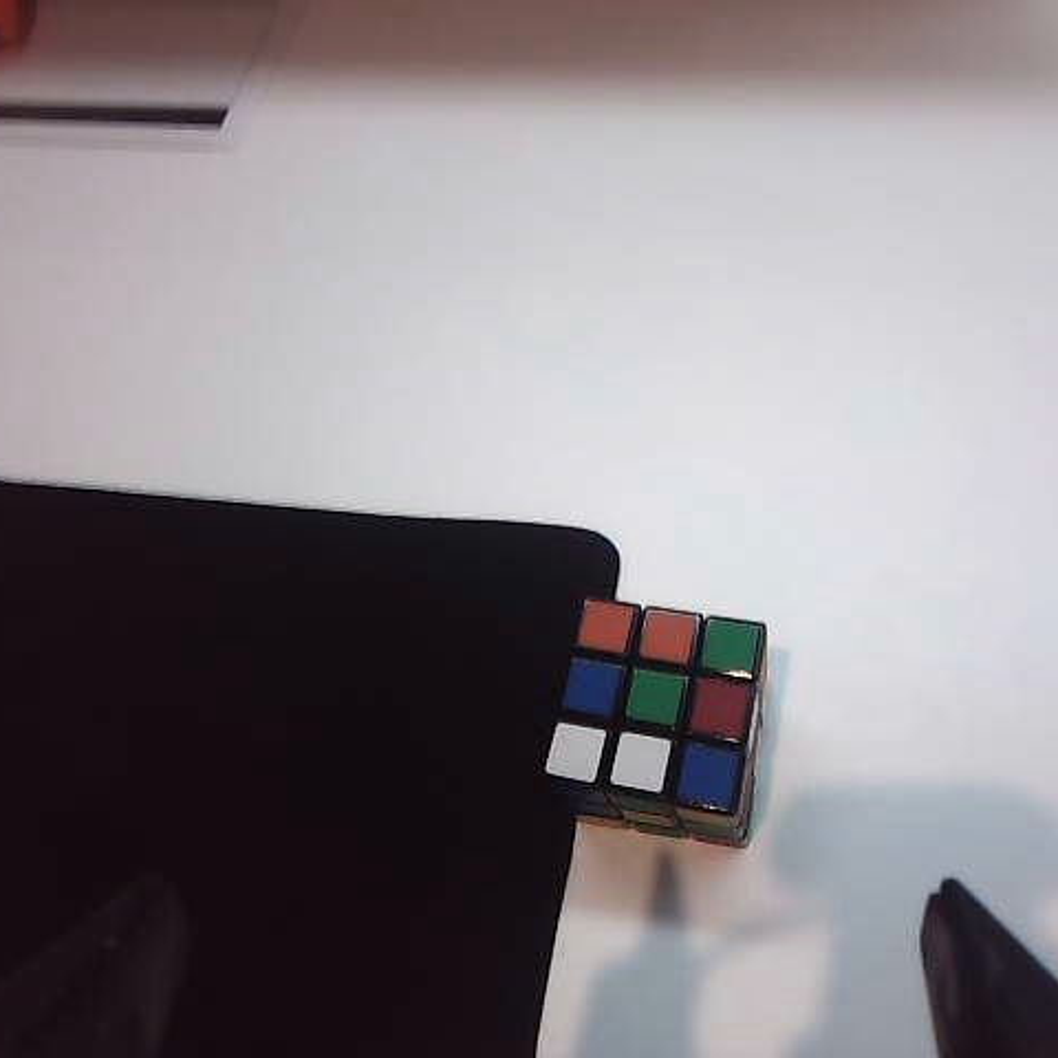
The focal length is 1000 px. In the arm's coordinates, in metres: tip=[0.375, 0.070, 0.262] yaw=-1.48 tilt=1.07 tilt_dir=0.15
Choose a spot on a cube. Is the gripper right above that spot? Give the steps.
Cube: at (655, 737)
Spot straight below the gripper: (704, 1038)
Gap right in the picture ≈ -0.009 m
Gap up in the picture ≈ 0.073 m
Picture right, in the arm's axes = (cos(yaw), sin(yaw)) = (cos(-1.48), sin(-1.48)) = (0.091, -0.996)
Picture up, in the arm's axes = (-sin(yaw), cos(yaw)) = (0.996, 0.091)
Move = gap right × picture right + gap up × picture up = -0.009 × (0.091, -0.996) + 0.073 × (0.996, 0.091) = (0.072, 0.016) m
Goal = tip + move = (0.375, 0.070) + (0.072, 0.016) = (0.447, 0.086) m
Distance to move = √(0.072² + 0.016²) = 0.074 m
Lined up (within 0.02 m)? 0.074 ≥ 0.02, so no
